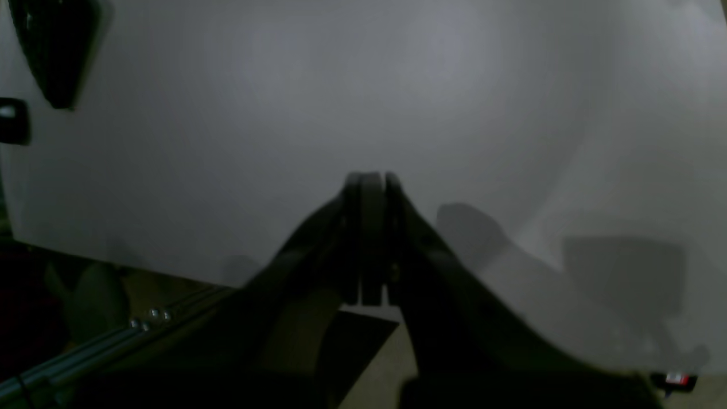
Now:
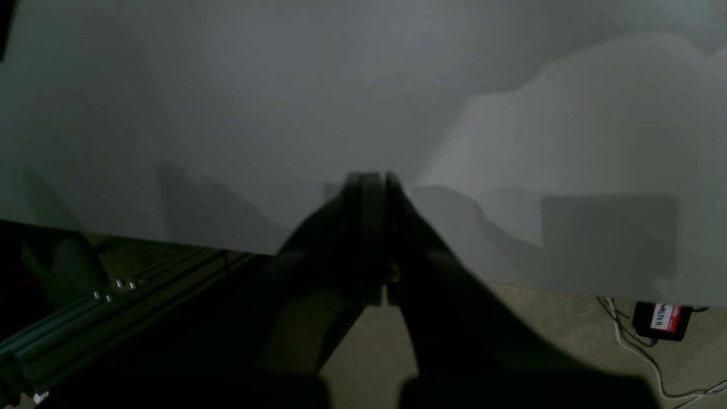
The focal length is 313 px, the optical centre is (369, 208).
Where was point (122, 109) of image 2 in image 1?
[189, 165]
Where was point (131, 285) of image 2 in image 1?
[166, 315]
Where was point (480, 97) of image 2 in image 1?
[504, 187]
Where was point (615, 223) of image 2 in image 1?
[615, 294]
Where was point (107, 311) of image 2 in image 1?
[143, 339]
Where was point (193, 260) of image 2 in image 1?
[221, 293]
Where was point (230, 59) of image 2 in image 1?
[295, 137]
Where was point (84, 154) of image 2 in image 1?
[146, 198]
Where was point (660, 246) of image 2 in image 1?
[653, 316]
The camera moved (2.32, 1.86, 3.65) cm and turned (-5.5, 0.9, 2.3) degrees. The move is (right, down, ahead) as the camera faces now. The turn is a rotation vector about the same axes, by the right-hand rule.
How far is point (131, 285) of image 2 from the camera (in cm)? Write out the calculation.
Match in image 1: (166, 315)
Lens distortion: small
Without the rotation = (166, 315) rotated by (5.5, -0.9, -2.3) degrees = (169, 291)
Parallax in x = 169 - 131 = 38 px
Pixels from centre = 169 - 369 = -200 px
Depth = (focal length * move right - pixels from centre * move ahead) / parallax = (313 * 2.32 - (-200) * 3.65) / 38 = (726.16 - (-730)) / 38 = 1456.16 / 38 = 38.3 cm
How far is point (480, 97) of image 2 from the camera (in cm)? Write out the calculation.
Match in image 1: (504, 187)
Lens distortion: small
Without the rotation = (504, 187) rotated by (5.5, -0.9, -2.3) degrees = (498, 151)
Parallax in y = 151 - 97 = 54 px
Pixels from centre = 151 - 208 = -57 px
Depth = (focal length * move down - pixels from centre * move ahead) / parallax = (313 * 1.86 - (-57) * 3.65) / 54 = (582.18 - (-208.05)) / 54 = 790.23 / 54 = 14.6 cm
